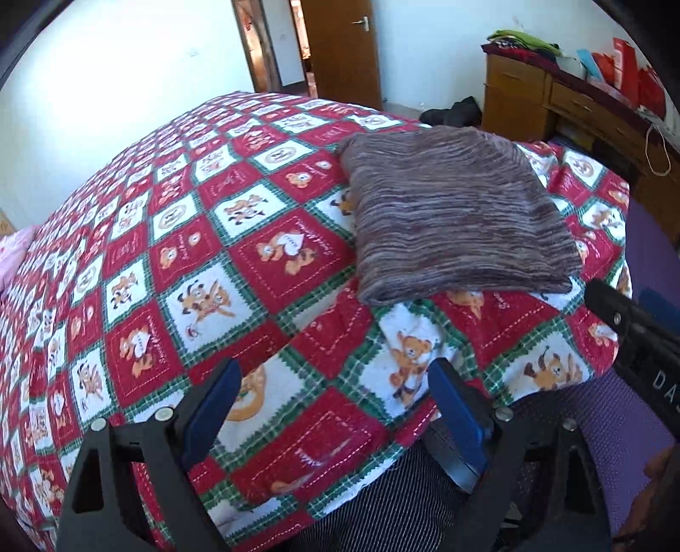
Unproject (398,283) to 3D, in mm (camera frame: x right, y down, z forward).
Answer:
(49, -4, 191)

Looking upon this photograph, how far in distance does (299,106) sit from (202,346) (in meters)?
0.605

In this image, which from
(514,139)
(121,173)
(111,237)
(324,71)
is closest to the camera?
(111,237)

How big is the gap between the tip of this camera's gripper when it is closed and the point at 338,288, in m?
0.091

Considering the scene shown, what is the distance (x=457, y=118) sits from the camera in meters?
1.214

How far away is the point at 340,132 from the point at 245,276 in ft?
1.050

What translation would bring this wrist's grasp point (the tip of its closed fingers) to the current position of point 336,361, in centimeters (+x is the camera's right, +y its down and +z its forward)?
(0.3, 1.4, 4.3)

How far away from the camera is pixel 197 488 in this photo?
4.97 inches

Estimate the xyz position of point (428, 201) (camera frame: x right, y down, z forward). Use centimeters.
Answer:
(9.9, -9.1, 24.7)

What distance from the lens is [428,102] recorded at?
1.671 metres

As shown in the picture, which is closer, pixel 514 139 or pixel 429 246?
pixel 429 246

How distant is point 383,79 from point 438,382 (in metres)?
2.702

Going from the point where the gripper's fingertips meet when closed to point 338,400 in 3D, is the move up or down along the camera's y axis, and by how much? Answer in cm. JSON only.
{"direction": "down", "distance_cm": 3.7}

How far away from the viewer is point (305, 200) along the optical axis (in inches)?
11.35

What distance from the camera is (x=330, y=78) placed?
7.232 feet

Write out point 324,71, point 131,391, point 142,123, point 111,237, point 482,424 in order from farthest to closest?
1. point 324,71
2. point 142,123
3. point 111,237
4. point 131,391
5. point 482,424

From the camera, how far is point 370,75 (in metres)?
1.812

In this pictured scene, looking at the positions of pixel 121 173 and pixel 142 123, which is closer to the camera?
pixel 121 173

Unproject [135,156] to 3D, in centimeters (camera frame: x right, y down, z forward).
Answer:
(-67.9, -45.6, 61.9)

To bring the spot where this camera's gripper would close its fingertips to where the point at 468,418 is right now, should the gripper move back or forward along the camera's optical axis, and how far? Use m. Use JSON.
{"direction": "back", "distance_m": 0.063}

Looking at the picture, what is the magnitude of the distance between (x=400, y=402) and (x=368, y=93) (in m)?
2.728

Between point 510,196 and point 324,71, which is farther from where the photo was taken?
point 324,71

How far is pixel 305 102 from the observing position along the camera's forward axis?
1.822ft

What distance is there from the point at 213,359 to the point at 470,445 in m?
0.188

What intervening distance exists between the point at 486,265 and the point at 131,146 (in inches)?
53.02

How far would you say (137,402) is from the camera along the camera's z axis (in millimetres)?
168

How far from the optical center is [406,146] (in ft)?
1.057
